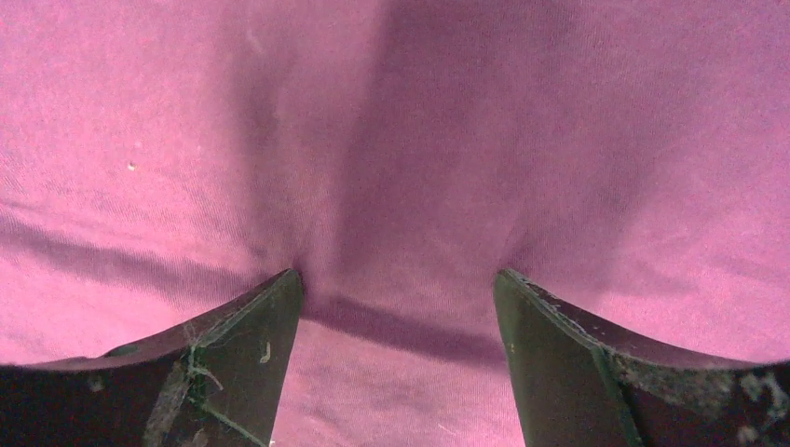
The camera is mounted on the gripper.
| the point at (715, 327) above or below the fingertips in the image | below |
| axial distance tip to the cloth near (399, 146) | 2.5 cm |
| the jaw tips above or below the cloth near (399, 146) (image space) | below |
